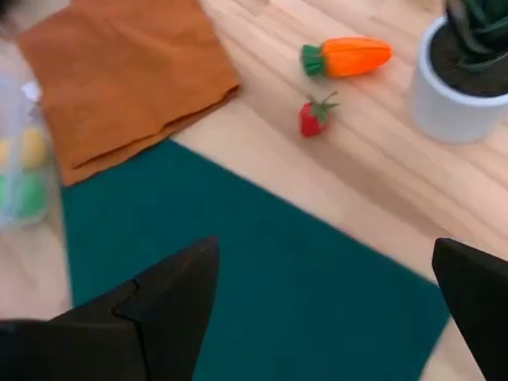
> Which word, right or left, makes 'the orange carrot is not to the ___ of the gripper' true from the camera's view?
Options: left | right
left
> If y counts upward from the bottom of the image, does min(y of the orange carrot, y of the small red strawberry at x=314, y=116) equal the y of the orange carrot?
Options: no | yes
no
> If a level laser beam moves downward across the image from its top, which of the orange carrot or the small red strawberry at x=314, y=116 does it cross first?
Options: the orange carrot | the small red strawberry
the orange carrot
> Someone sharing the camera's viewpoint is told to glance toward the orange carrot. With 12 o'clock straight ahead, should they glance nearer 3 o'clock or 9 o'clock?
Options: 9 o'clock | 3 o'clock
3 o'clock
